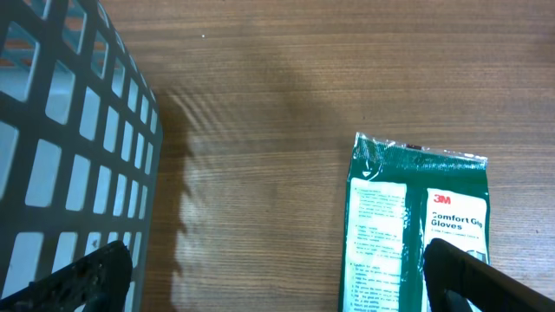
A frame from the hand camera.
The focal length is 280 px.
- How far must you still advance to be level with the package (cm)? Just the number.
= 14.5
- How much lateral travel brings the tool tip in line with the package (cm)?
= 12.9 right
